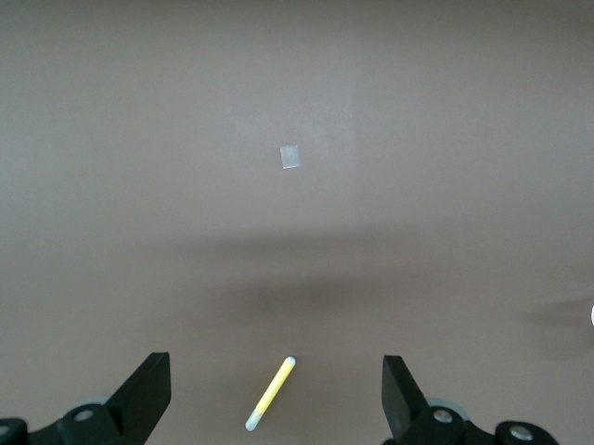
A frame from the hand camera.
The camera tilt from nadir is 7°.
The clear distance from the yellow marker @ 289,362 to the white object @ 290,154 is 11.0 inches.
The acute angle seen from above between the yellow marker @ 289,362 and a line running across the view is 60°.
